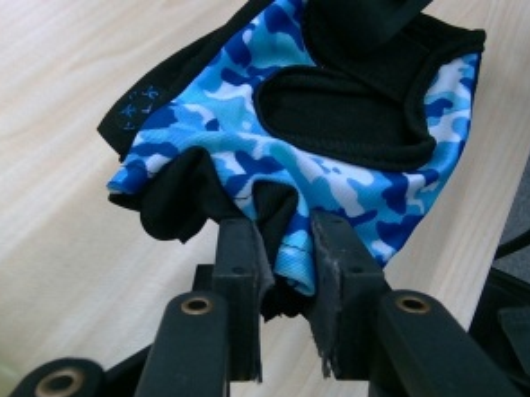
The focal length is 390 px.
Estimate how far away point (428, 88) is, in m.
0.110
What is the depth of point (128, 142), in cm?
9.8
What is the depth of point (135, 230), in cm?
18.6
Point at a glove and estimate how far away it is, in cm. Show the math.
Location: (273, 126)
Edges: (190, 45), (426, 210)
Size in pixels = √((426 - 190)² + (210 - 45)²) = 288 px
Real size ≈ 7.4 cm
Distance = focal length · real size / size in pixels = 390 · 7.4 / 288 = 10.0 cm
